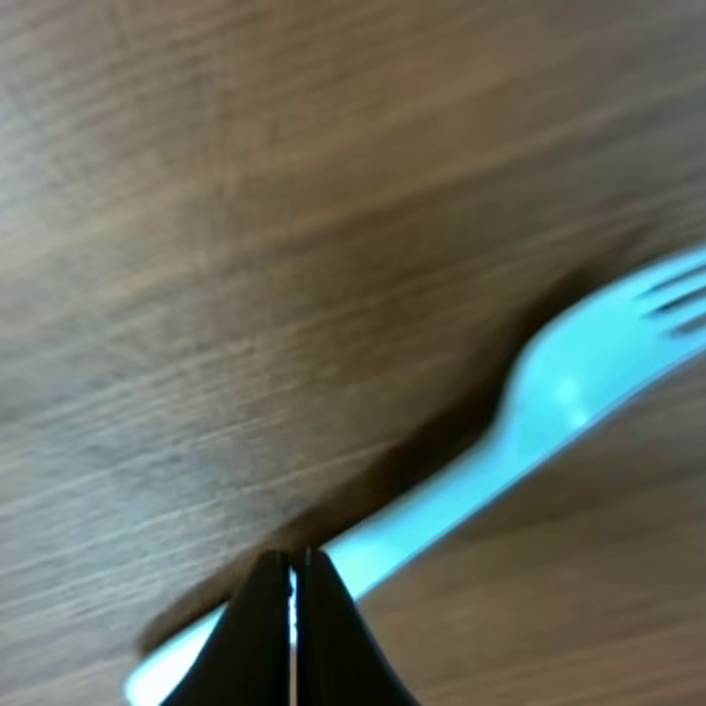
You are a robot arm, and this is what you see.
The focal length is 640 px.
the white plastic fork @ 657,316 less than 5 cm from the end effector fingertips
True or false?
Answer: false
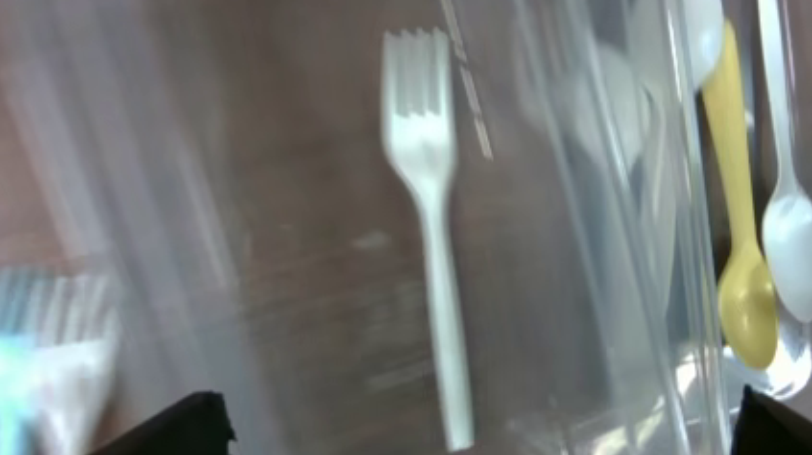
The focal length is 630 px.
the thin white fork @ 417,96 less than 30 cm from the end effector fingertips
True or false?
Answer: true
